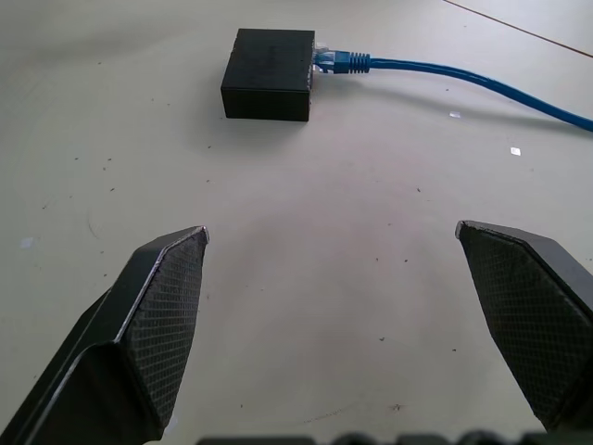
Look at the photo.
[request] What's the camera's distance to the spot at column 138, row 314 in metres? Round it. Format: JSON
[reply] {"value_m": 0.06}
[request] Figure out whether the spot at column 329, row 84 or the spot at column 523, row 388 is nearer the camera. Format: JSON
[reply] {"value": "spot at column 523, row 388"}
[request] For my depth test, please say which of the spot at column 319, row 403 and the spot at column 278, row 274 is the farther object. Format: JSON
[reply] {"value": "spot at column 278, row 274"}
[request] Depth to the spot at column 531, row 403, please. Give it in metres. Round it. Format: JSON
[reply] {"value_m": 0.07}
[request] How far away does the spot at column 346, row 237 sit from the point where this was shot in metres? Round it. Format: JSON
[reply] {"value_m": 0.15}
